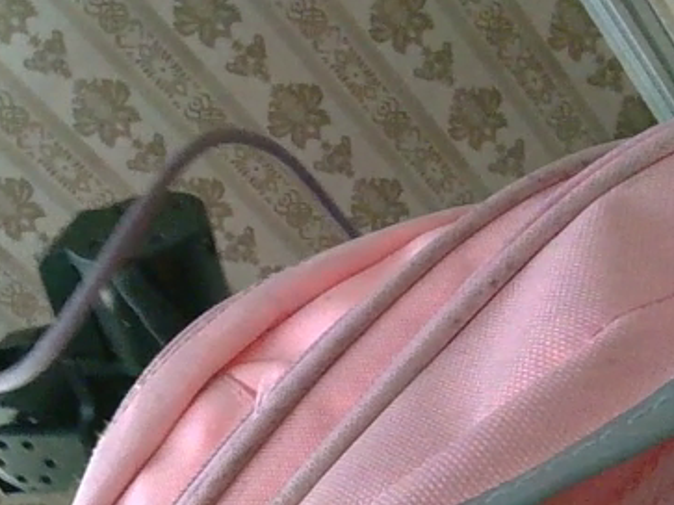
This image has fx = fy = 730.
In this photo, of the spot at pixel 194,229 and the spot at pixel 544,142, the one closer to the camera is the spot at pixel 194,229.
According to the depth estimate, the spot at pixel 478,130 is 812 mm from the camera.
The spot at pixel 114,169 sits 746 mm from the camera.
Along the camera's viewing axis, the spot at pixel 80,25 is 704 mm out.
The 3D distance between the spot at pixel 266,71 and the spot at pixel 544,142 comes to 318 mm.
